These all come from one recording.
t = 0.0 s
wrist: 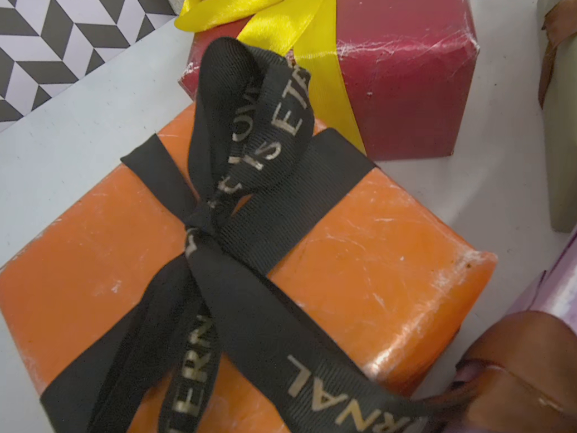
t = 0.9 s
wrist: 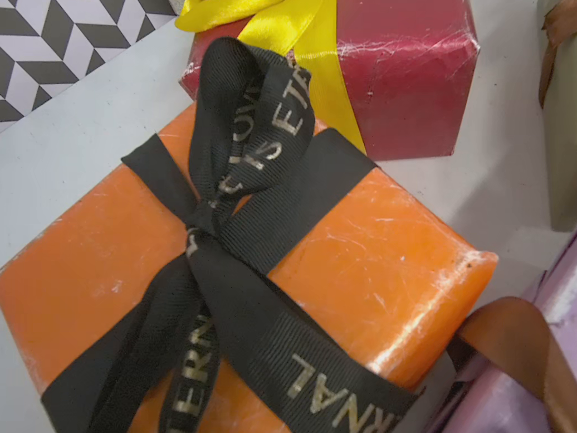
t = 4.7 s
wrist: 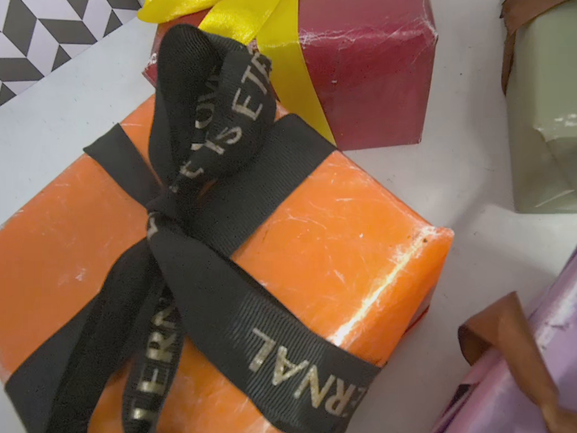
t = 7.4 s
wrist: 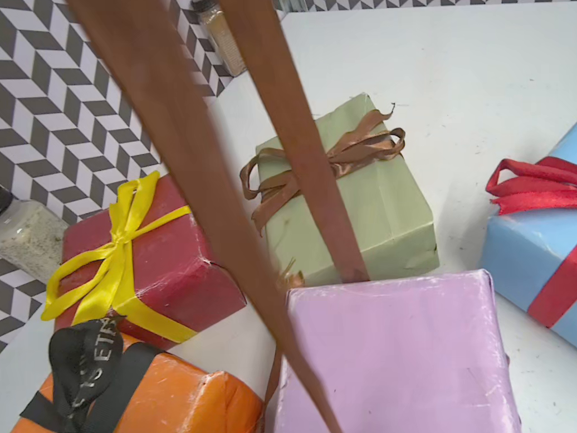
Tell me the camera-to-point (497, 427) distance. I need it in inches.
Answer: About 6.6 inches.
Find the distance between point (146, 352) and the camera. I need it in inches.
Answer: About 10.0 inches.
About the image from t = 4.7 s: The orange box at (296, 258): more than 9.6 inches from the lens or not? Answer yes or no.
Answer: No.
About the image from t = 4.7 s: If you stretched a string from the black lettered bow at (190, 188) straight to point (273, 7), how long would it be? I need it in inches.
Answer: About 4.0 inches.
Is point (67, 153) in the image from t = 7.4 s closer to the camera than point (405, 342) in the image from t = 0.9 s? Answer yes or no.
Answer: No.
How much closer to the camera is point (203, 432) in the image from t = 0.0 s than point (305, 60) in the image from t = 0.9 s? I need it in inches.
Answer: 2.5 inches.
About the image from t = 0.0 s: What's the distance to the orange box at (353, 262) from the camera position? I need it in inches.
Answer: About 4.4 inches.
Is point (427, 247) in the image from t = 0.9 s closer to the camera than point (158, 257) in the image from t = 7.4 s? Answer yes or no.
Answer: Yes.
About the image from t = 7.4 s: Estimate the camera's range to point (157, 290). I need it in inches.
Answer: About 12.2 inches.
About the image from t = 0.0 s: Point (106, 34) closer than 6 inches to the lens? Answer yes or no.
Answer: No.
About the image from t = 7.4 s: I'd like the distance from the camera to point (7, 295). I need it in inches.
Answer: About 18.0 inches.
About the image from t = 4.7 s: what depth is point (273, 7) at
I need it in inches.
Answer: About 7.1 inches.
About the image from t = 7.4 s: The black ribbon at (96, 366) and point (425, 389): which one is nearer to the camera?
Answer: Point (425, 389).
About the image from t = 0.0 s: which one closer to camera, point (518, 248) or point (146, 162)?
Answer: Point (146, 162).
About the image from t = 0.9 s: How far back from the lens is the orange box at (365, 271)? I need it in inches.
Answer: About 4.3 inches.
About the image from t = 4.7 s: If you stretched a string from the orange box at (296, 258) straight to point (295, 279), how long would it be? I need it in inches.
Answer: About 0.3 inches.
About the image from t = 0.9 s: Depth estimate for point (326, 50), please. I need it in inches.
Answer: About 6.6 inches.
